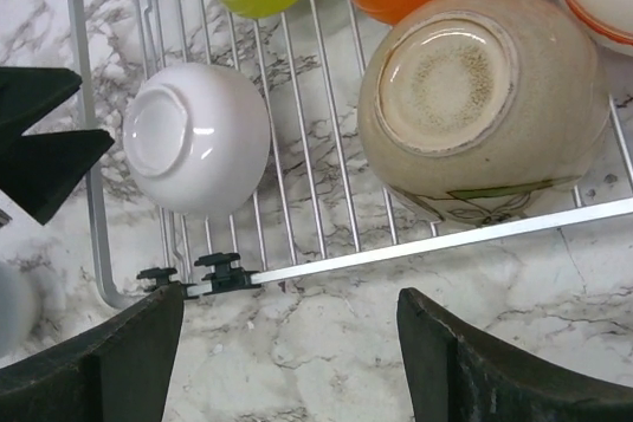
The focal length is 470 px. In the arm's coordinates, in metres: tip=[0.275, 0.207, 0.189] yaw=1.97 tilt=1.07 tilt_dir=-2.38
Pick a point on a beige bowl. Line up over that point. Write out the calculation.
Beige bowl: at (484, 97)
Spot straight below the gripper: (447, 289)
Gap right in the image ≈ 0.051 m
Gap up in the image ≈ 0.077 m
Image right, in the arm's axes = (cos(yaw), sin(yaw)) = (cos(1.97), sin(1.97)) = (-0.389, 0.921)
Image up, in the arm's axes = (-sin(yaw), cos(yaw)) = (-0.921, -0.389)
Move = gap right * image right + gap up * image up = 0.051 * (-0.389, 0.921) + 0.077 * (-0.921, -0.389) = (-0.091, 0.017) m
New position = tip + move = (0.275, 0.207) + (-0.091, 0.017) = (0.184, 0.224) m
Distance to move = sqrt((-0.091)^2 + 0.017^2) = 0.093 m
Lined up before the move (within 0.02 m)? 0.093 >= 0.02, so no
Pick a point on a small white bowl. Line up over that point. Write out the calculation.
Small white bowl: at (198, 121)
Spot straight below the gripper: (447, 289)
Gap right in the image ≈ -0.121 m
Gap up in the image ≈ 0.107 m
Image right, in the arm's axes = (cos(yaw), sin(yaw)) = (cos(1.97), sin(1.97)) = (-0.389, 0.921)
Image up, in the arm's axes = (-sin(yaw), cos(yaw)) = (-0.921, -0.389)
Move = gap right * image right + gap up * image up = -0.121 * (-0.389, 0.921) + 0.107 * (-0.921, -0.389) = (-0.051, -0.153) m
New position = tip + move = (0.275, 0.207) + (-0.051, -0.153) = (0.224, 0.054) m
Distance to move = sqrt((-0.051)^2 + (-0.153)^2) = 0.161 m
Lined up before the move (within 0.02 m)? 0.161 >= 0.02, so no
